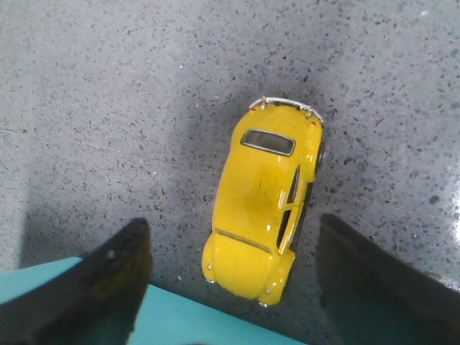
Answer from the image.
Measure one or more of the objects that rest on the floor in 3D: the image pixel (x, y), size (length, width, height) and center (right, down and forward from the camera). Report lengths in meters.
1. yellow toy car: [274, 157]; [0.101, 0.043, 0.038]; [0.017, 0.012, 0.181] m

